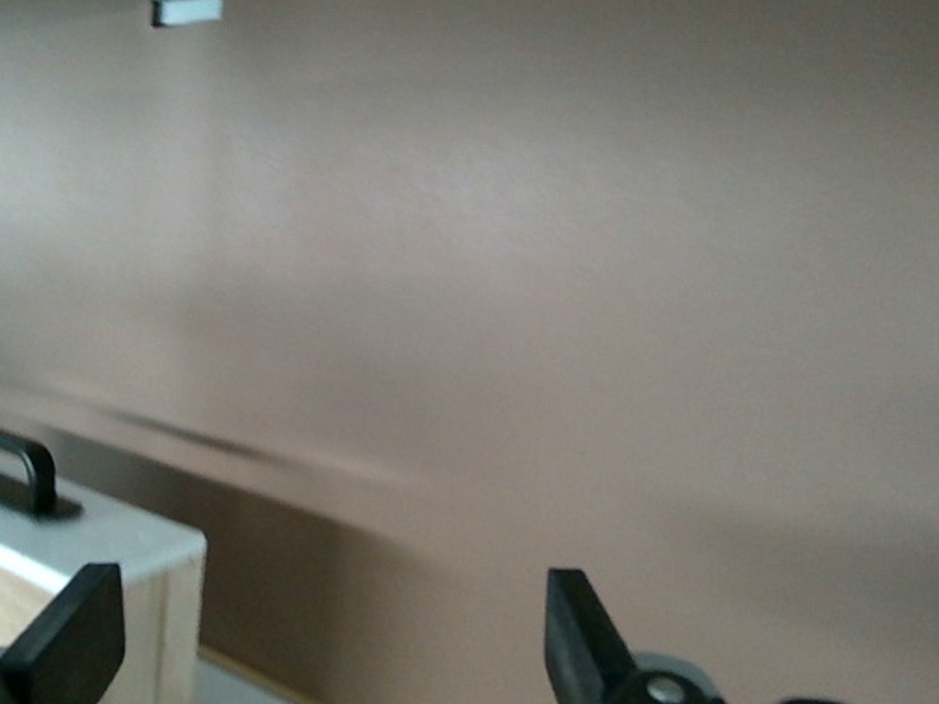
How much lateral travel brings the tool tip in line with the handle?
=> 180 millimeters left, approximately.
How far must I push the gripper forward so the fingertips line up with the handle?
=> 228 millimeters or so.
